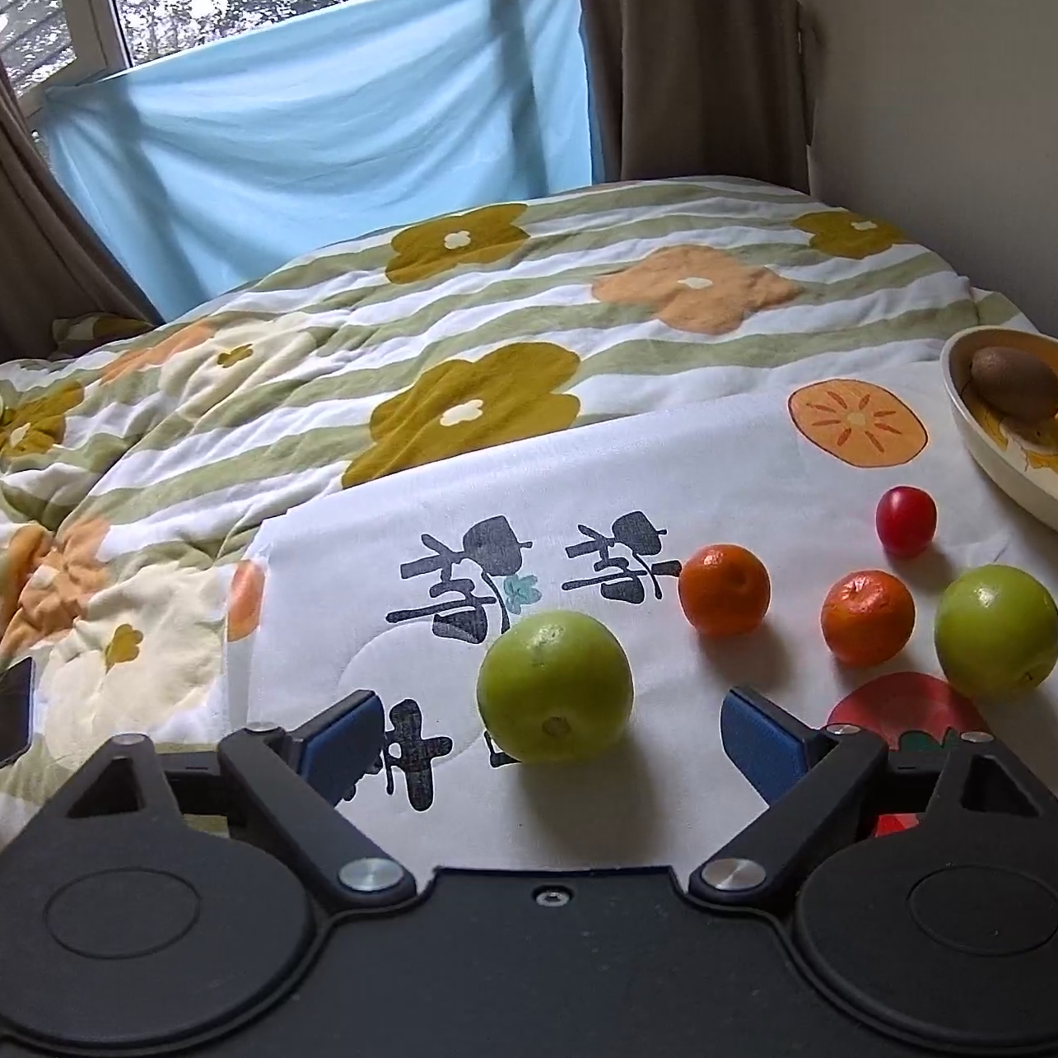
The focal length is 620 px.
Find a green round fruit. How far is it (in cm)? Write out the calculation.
Position in the image: (556, 677)
Opposite edges: (476, 690), (633, 682)
Apparent span = √((633 − 476)² + (690 − 682)²) = 157 px
Actual span ≈ 5.2 cm
Depth = focal length × actual span / apparent span = 620 × 5.2 / 157 = 20.5 cm
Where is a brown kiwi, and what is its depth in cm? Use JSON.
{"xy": [1013, 379], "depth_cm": 28.0}
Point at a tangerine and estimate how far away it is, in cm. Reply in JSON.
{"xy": [867, 617], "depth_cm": 20.6}
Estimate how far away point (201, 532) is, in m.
0.62
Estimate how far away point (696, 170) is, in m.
1.26
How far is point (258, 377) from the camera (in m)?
0.80
